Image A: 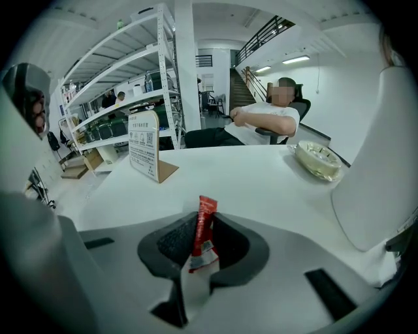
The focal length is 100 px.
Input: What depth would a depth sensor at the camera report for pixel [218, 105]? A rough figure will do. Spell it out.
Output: Two thousand nine hundred seventy-nine millimetres.
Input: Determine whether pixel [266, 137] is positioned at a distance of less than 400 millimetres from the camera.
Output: Nope.
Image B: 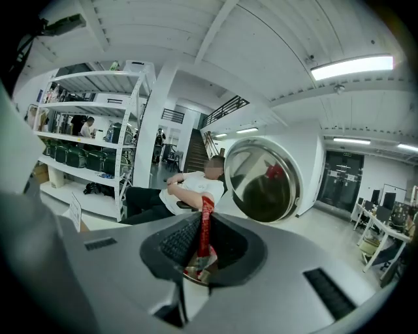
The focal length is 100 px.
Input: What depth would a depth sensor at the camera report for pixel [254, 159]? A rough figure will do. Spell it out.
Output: One hundred fifteen millimetres.
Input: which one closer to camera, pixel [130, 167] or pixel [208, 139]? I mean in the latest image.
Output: Pixel [130, 167].
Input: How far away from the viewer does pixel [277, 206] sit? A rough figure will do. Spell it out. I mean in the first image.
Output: One hundred sixteen millimetres.
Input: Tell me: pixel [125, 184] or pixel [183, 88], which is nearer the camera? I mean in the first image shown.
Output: Pixel [125, 184].
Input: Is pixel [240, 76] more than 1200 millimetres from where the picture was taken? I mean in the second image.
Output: Yep.
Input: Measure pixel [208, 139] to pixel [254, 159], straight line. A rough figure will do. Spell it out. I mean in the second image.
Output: Five thousand four hundred four millimetres.
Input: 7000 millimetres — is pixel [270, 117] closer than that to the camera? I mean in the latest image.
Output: Yep.
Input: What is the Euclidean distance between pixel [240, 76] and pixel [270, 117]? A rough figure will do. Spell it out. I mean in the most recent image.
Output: One thousand nine hundred fifty-four millimetres.
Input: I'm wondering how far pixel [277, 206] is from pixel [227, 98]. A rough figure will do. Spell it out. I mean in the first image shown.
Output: Three thousand four hundred ninety-three millimetres.
